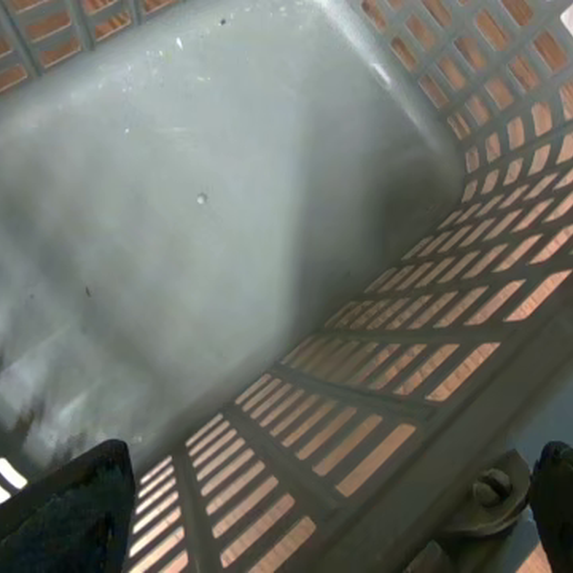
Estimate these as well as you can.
How far in the gripper's pointing direction does the basket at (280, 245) lie beyond the fingertips? Measure in m. No need to be exact. Number only.
Answer: 0.27
How far do I need to slide sideways to line up with the basket? Measure in m. No need to be exact. Number only. Count left as positive.
Answer: 0.03
